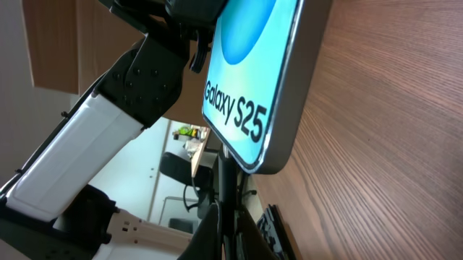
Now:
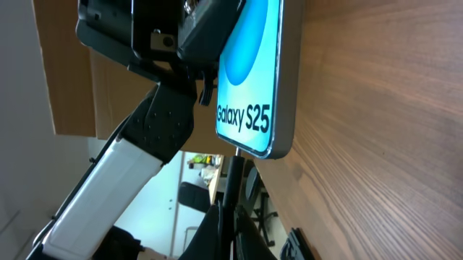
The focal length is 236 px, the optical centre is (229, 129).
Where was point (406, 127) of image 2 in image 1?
[396, 115]
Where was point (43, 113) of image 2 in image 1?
[21, 65]
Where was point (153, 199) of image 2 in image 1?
[135, 166]
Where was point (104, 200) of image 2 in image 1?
[78, 154]
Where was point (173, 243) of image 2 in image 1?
[151, 209]
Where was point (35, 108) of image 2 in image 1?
[13, 58]
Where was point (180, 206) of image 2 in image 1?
[161, 176]
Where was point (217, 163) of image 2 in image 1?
[202, 137]
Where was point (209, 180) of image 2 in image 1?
[192, 153]
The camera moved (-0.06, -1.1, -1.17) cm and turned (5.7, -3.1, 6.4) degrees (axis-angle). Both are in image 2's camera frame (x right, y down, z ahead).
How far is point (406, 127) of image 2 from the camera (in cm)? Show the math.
In image 1: (396, 115)
Lens distortion: small
With the camera's turn undone = (396, 115) rotated by (-5.7, 3.1, -6.4) degrees = (414, 118)
Shift in y = 118 − 127 = -9 px, too small to triangulate
Estimated depth ≈ 31.8 cm
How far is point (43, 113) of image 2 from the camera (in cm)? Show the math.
In image 1: (21, 65)
Lens distortion: small
With the camera's turn undone = (21, 65) rotated by (-5.7, 3.1, -6.4) degrees = (42, 113)
Shift in x = 42 − 43 = -1 px, too small to triangulate
Estimated depth ≈ 241.9 cm
